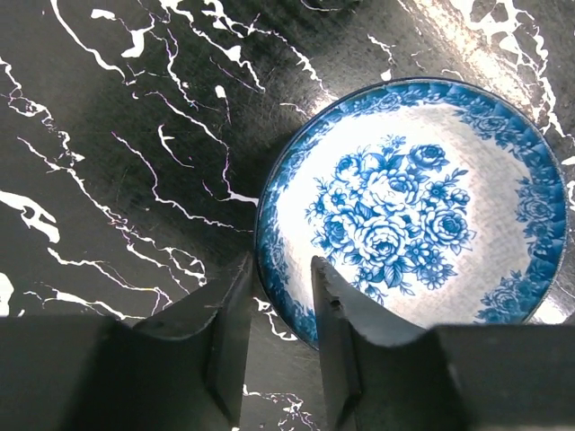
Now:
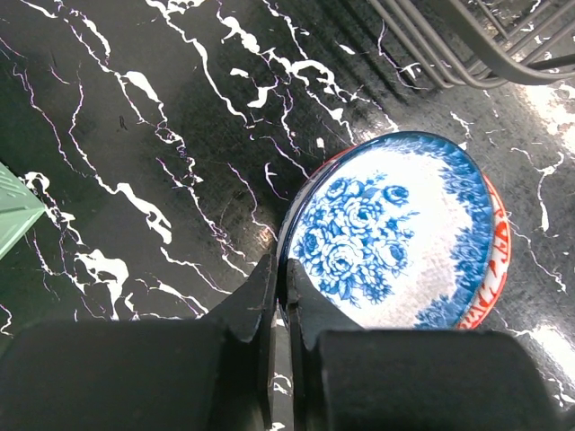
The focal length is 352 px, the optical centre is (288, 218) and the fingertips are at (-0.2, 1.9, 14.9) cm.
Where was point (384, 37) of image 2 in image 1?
out of view
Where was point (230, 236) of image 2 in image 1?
[132, 221]
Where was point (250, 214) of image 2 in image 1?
[150, 190]
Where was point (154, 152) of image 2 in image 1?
[12, 130]
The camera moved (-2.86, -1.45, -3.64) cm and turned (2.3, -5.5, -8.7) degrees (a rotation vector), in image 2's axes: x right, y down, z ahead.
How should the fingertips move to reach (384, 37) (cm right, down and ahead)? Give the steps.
Match in image 1: out of view, so can't triangulate
Estimated depth ≈ 21.5 cm
Right of the camera = (x - centre x) · depth / focal length = (384 - 288) · 21.5 / 352 = 5.9 cm
Down from the camera = (y - centre y) · depth / focal length = (37 - 218) · 21.5 / 352 = -11.1 cm
Offset = (right, down, depth) - fingertips = (5.9, -11.1, 21.5) - (-0.2, 1.9, 14.9) = (6.1, -13.0, 6.6) cm
Would the fingertips close on that exact spot? no
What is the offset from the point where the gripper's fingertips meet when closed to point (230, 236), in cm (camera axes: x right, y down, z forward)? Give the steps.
Match in image 1: (132, 221)
Lens distortion: small
With the camera's turn undone = (132, 221) rotated by (-2.3, 5.5, 8.7) degrees = (171, 214)
Shift in x = 171 - 230 = -59 px
Pixels from centre = 171 - 288 = -117 px
Depth = (focal length · move right - pixels from centre · move ahead) / shift = (352 · (-2.86) - (-117) · (-3.64)) / (-59) = (-1006.72 - 425.88) / (-59) = -1432.6 / (-59) = 24.3 cm
Right of the camera = (x - centre x) · depth / focal length = (230 - 288) · 24.3 / 352 = -4.0 cm
Down from the camera = (y - centre y) · depth / focal length = (236 - 218) · 24.3 / 352 = 1.2 cm
Offset = (right, down, depth) - fingertips = (-4.0, 1.2, 24.3) - (-0.2, 1.9, 14.9) = (-3.8, -0.7, 9.4) cm
Would the fingertips close on that exact spot? no
